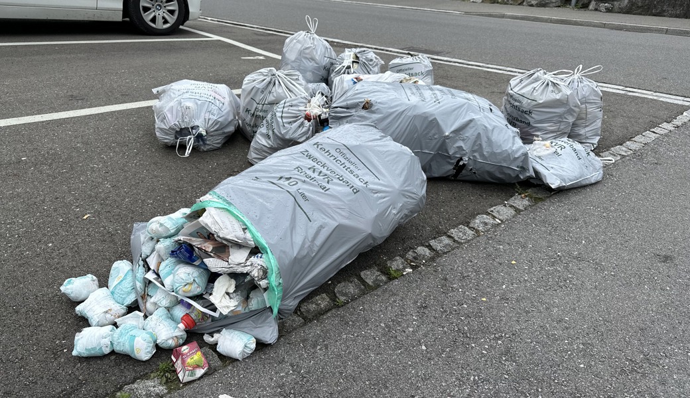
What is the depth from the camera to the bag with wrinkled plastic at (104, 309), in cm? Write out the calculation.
Edges: (88, 296), (115, 322)
True span across the view ~ 16.8 cm
Apparent span = sqrt((115 - 88)**2 + (322 - 296)**2) = 37 px
Focal length ~ 490 px
Distance = focal length * true span / apparent span = 490 * 16.8 / 37 = 222.5 cm
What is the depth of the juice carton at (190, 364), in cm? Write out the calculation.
Edges: (183, 345), (196, 379)
True span across the view ~ 14.8 cm
Apparent span = sqrt((196 - 183)**2 + (379 - 345)**2) = 36 px
Distance = focal length * true span / apparent span = 490 * 14.8 / 36 = 201.4 cm
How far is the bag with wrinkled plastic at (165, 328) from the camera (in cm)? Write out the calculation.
Edges: (154, 311), (182, 344)
True span across the view ~ 18.8 cm
Apparent span = sqrt((182 - 154)**2 + (344 - 311)**2) = 43 px
Distance = focal length * true span / apparent span = 490 * 18.8 / 43 = 214.2 cm
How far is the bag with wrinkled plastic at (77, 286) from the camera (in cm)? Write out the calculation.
Edges: (60, 291), (98, 283)
True span across the view ~ 18.1 cm
Apparent span = sqrt((98 - 60)**2 + (291 - 283)**2) = 39 px
Distance = focal length * true span / apparent span = 490 * 18.1 / 39 = 227.4 cm
